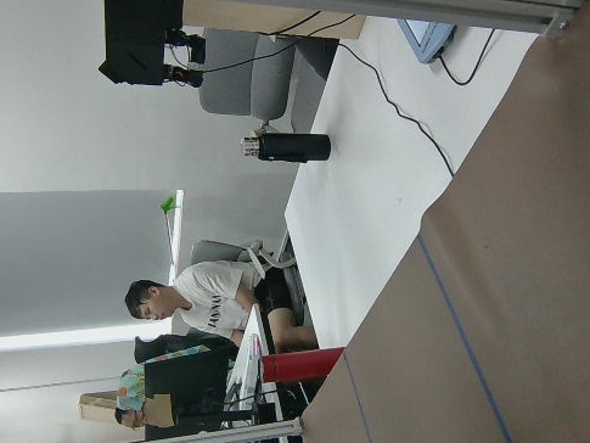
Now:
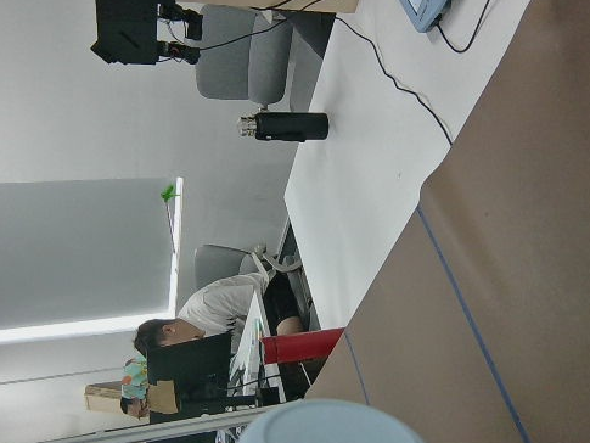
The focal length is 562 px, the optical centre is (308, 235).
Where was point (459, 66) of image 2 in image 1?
[460, 98]
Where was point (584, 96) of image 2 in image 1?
[582, 140]
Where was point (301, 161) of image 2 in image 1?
[302, 181]
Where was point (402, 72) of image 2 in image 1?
[404, 100]
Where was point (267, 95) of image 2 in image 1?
[268, 111]
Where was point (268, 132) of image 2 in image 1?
[270, 152]
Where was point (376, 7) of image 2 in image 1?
[379, 36]
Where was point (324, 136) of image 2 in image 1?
[325, 157]
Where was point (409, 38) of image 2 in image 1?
[411, 67]
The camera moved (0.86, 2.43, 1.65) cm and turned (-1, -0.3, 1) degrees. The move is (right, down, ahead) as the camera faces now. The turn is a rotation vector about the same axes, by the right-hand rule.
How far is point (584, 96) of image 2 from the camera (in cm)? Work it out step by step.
In image 1: (582, 140)
Lens distortion: small
With the camera's turn undone = (582, 140) rotated by (1, 0.3, -1) degrees = (585, 125)
Parallax in y = 125 - 96 = 29 px
Pixels from centre = 125 - 235 = -110 px
Depth = (focal length · move down - pixels from centre · move ahead) / parallax = (562 · 2.43 - (-110) · 1.65) / 29 = (1365.66 - (-181.5)) / 29 = 1547.16 / 29 = 53.4 cm
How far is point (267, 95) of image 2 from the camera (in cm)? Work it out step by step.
In image 1: (268, 111)
Lens distortion: small
With the camera's turn undone = (268, 111) rotated by (1, 0.3, -1) degrees = (269, 101)
Parallax in y = 101 - 95 = 6 px, too small to triangulate
Estimated depth ≈ 267.8 cm
